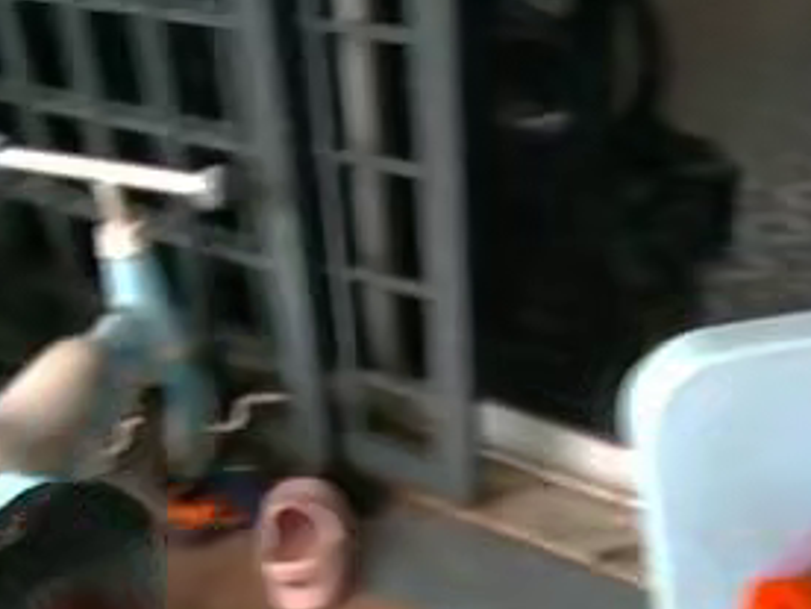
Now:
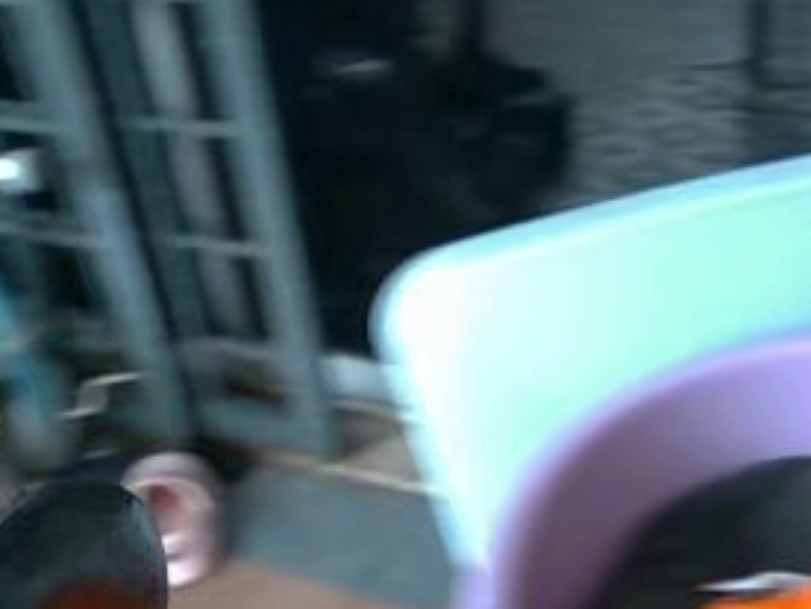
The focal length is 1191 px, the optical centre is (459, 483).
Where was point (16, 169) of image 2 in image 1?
[204, 184]
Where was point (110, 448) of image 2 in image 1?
[247, 465]
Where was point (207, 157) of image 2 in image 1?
[386, 193]
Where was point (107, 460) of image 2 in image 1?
[242, 476]
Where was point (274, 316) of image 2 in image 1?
[432, 357]
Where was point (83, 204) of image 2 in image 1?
[262, 226]
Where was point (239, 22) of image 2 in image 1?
[444, 69]
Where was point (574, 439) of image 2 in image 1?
[810, 545]
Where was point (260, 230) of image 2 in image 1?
[430, 272]
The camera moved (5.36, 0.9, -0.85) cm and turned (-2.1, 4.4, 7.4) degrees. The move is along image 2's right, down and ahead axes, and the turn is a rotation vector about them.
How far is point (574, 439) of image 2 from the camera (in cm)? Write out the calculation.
Match in image 1: (810, 545)
Lens distortion: small
With the camera's turn undone = (810, 545) rotated by (2.1, -4.4, -7.4) degrees = (715, 462)
Disparity in x = 715 − 574 = 141 px
Pixels from centre = 715 − 459 = 256 px
Depth = (focal length × move right − pixels from centre × move ahead) / disparity = (1191 × 5.36 − 256 × (-0.85)) / 141 = (6383.76 − (-217.6)) / 141 = 6601.36 / 141 = 46.8 cm
